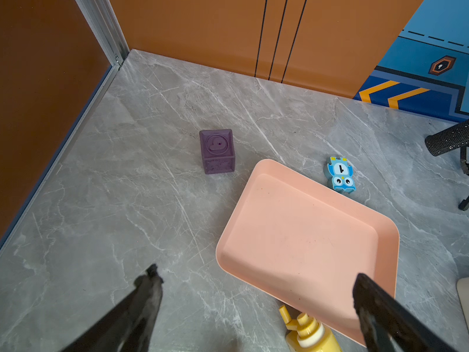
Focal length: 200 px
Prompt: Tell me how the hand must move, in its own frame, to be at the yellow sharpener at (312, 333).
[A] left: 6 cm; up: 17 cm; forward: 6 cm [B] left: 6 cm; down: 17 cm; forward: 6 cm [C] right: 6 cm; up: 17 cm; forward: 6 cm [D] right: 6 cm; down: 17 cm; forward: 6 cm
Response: D

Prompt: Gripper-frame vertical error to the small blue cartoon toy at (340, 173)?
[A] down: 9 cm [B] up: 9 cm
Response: A

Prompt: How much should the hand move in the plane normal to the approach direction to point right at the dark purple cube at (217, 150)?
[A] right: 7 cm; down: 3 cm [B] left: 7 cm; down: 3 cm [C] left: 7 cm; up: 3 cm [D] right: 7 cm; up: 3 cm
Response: B

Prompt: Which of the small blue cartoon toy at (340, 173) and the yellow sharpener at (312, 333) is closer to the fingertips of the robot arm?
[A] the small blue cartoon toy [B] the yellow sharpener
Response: B

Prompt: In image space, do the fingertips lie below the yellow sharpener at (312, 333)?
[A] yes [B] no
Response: B

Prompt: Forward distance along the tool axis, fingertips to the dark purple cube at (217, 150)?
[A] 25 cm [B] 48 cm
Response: A

